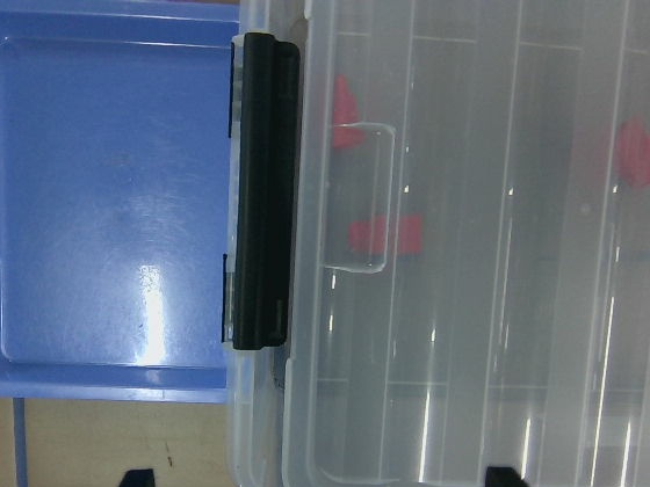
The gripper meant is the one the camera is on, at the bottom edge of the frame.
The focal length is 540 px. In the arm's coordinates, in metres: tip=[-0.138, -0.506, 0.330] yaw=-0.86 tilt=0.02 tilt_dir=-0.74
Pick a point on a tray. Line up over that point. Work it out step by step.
Tray: at (106, 209)
Spot straight below the gripper: (296, 351)
Error right in the image ≈ -0.157 m
Error up in the image ≈ 0.089 m
Image right, in the arm's axes = (cos(yaw), sin(yaw)) = (cos(-0.86), sin(-0.86)) = (0.652, -0.758)
Image up, in the arm's axes = (-sin(yaw), cos(yaw)) = (0.758, 0.652)
Move = error right × image right + error up × image up = -0.157 × (0.652, -0.758) + 0.089 × (0.758, 0.652) = (-0.035, 0.177) m
New position = tip + move = (-0.138, -0.506) + (-0.035, 0.177) = (-0.173, -0.329) m
Distance to move = √((-0.035)² + 0.177²) = 0.180 m
Lined up to begin with (within 0.02 m)? 0.180 ≥ 0.02, so no
